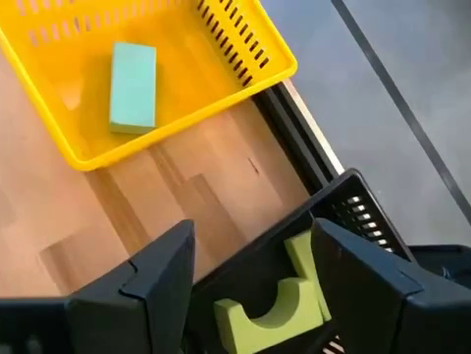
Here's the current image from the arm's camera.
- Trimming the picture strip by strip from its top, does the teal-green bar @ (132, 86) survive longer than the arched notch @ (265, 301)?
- no
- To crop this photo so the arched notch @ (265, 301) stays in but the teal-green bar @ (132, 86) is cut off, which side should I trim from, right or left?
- left
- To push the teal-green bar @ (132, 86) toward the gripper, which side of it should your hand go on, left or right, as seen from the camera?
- left
